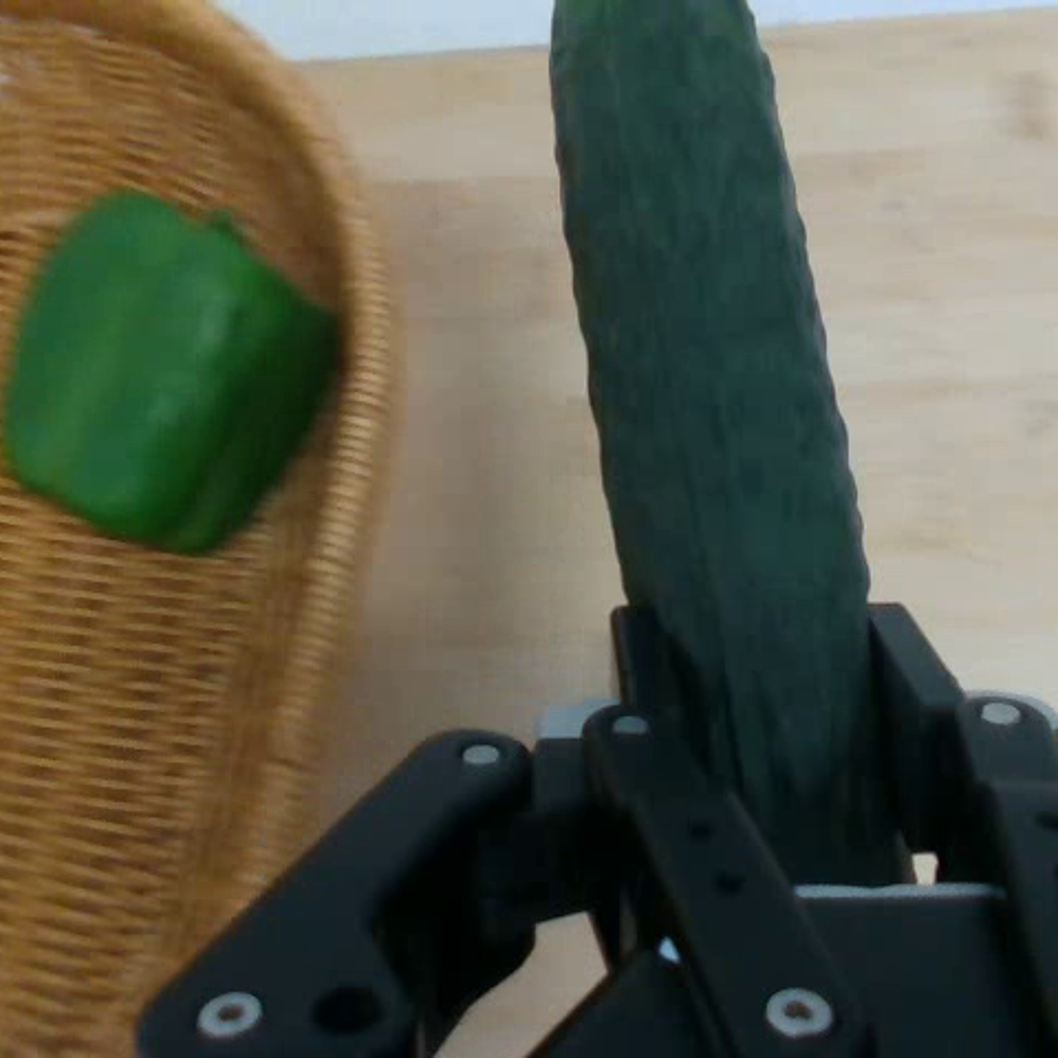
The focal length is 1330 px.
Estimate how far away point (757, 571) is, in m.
0.171
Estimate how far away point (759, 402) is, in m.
0.174
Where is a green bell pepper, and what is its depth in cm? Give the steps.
Position in the image: (162, 395)
Endpoints: (68, 508), (248, 242)
Size in the image = sqrt((248 - 68)**2 + (508 - 242)**2) = 321 px
Actual size ~ 7.6 cm
Distance = focal length * actual size / size in the image = 1330 * 7.6 / 321 = 31.5 cm
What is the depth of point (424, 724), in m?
0.349
